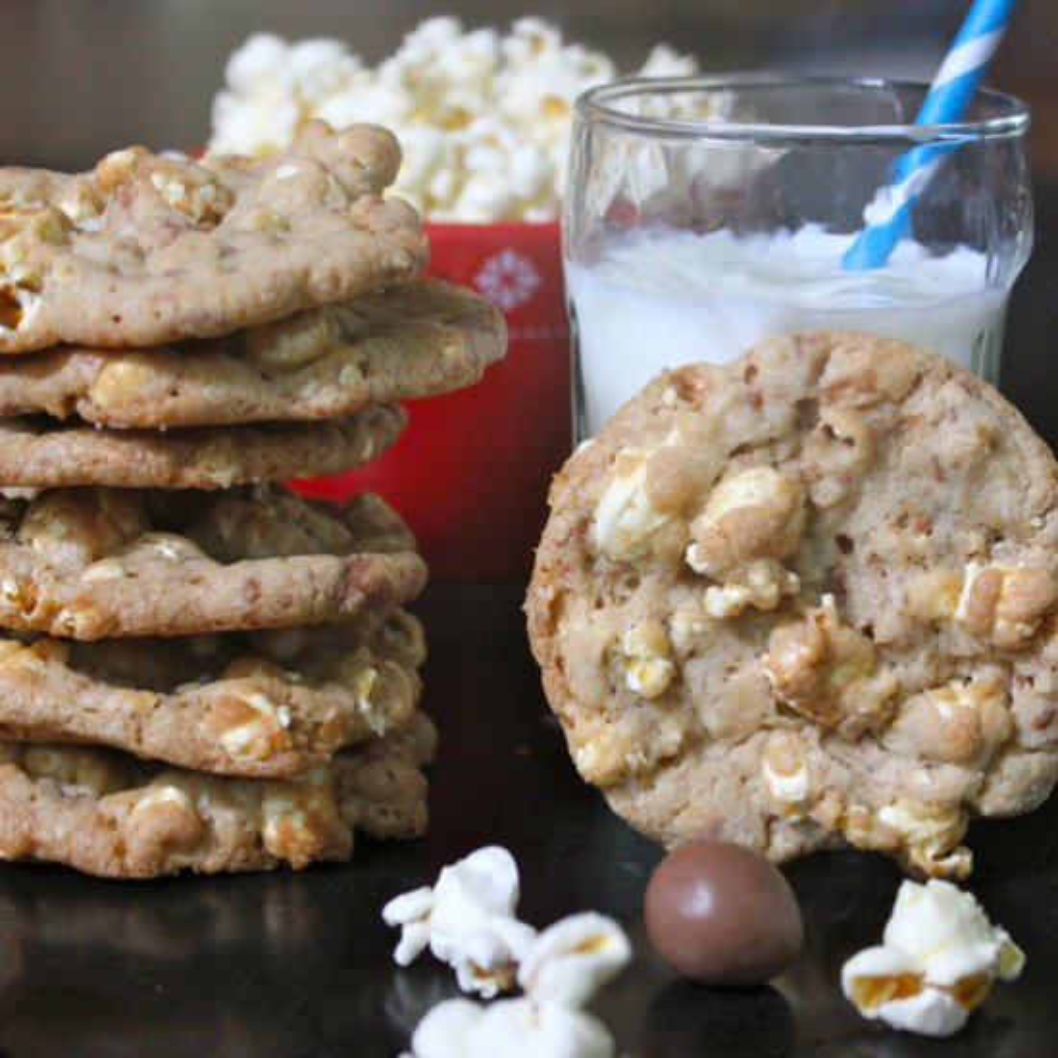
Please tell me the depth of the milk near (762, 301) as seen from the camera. 19.6 inches
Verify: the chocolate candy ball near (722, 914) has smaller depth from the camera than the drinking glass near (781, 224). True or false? True
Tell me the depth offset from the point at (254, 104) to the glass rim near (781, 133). -4.8 inches
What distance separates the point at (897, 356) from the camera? 18.1 inches
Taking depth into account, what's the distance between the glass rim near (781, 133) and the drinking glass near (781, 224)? 1.3 inches
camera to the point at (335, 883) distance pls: 18.3 inches
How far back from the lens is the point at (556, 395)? 22.9 inches
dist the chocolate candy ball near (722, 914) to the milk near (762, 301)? 4.4 inches
